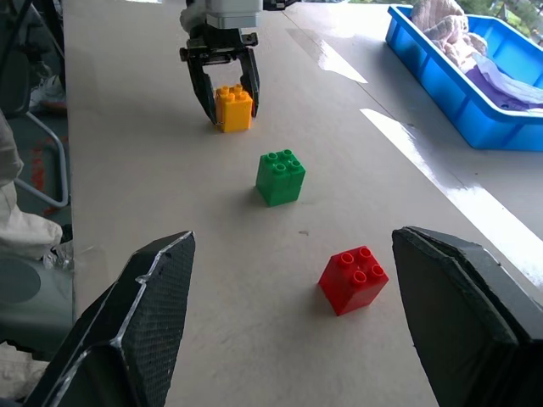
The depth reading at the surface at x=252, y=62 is 35 cm.
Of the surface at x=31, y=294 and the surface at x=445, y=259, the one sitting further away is the surface at x=31, y=294.
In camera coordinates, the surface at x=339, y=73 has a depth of 51 cm.
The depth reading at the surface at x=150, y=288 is 7 cm.
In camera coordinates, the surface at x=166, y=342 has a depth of 8 cm.
